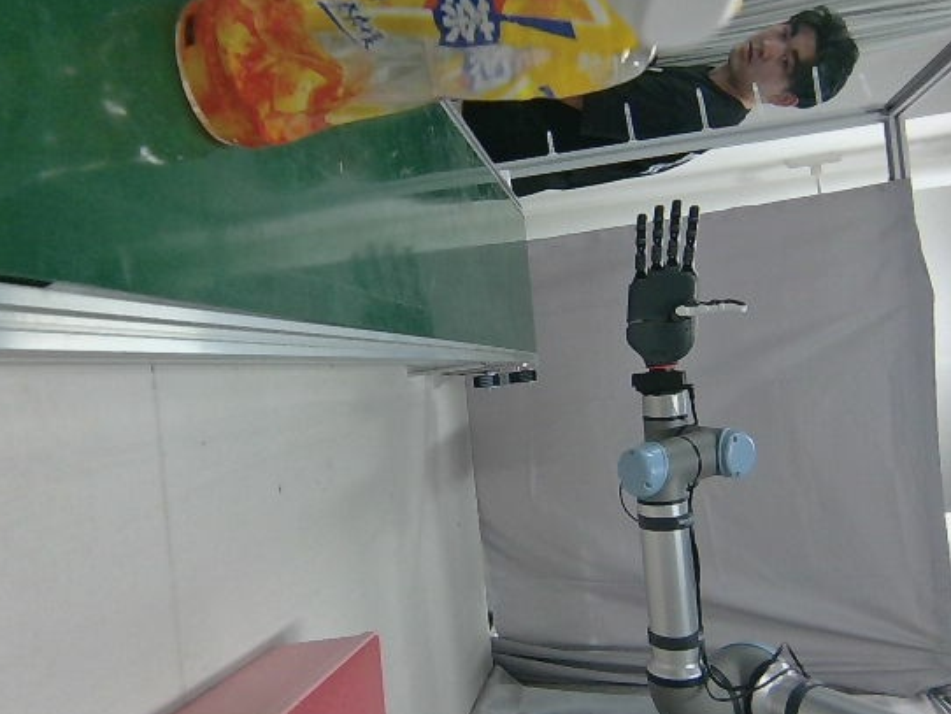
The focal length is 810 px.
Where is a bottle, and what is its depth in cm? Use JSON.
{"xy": [416, 30], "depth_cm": 30.5}
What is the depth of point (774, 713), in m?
1.223
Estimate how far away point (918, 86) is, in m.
1.432
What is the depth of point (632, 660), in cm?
172.7
